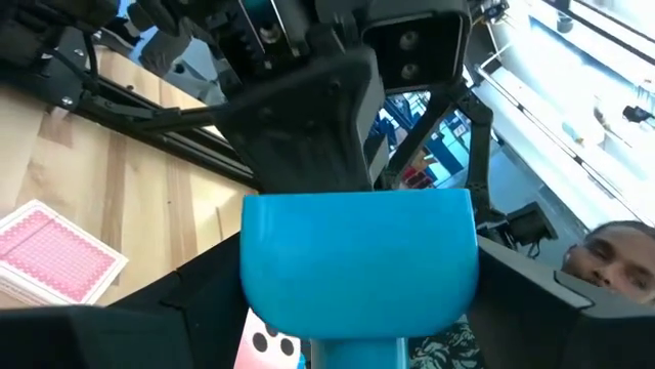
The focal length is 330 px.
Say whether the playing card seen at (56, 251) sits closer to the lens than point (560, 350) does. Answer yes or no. No
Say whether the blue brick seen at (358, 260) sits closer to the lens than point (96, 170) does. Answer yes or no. Yes
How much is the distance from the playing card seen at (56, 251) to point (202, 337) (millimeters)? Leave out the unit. 281
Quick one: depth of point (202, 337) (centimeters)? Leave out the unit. 6.7
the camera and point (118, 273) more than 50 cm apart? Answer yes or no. No
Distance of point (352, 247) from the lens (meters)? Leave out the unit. 0.083
